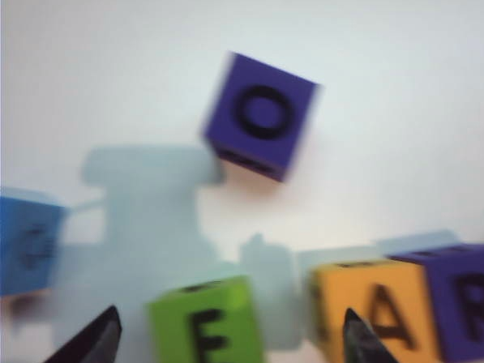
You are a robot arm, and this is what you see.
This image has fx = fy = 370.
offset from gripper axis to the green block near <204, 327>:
Left by 20 mm and down by 69 mm.
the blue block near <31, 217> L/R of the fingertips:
Left.
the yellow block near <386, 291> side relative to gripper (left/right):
Right.
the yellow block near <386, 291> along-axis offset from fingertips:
65 mm.
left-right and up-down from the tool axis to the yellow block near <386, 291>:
Right by 67 mm and down by 57 mm.
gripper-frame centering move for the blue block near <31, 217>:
Left by 126 mm and down by 44 mm.
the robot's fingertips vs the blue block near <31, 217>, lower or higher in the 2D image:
Lower.
